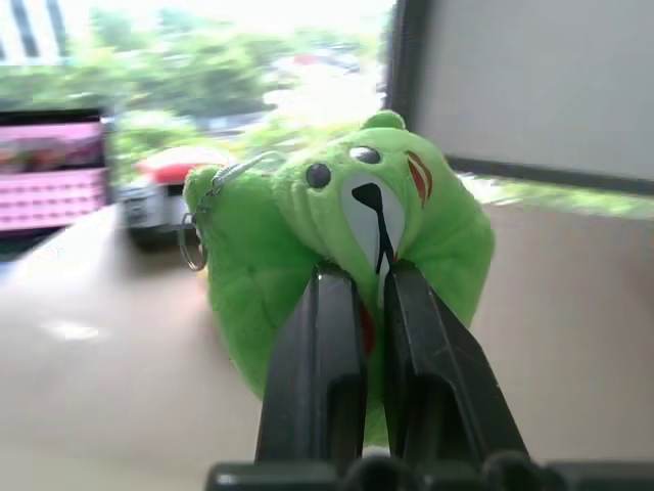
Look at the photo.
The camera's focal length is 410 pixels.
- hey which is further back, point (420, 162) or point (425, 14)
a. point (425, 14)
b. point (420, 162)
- a
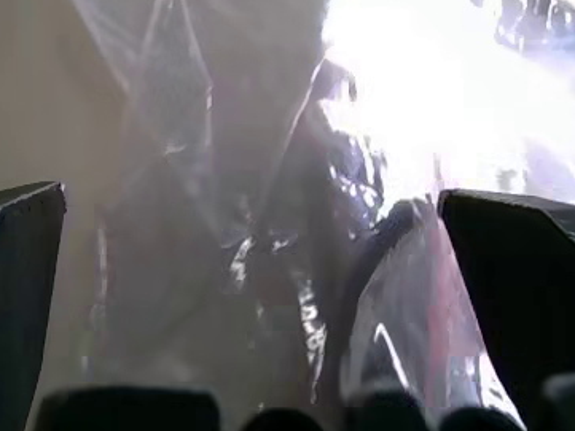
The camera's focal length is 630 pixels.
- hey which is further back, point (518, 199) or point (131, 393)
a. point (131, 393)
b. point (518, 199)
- b
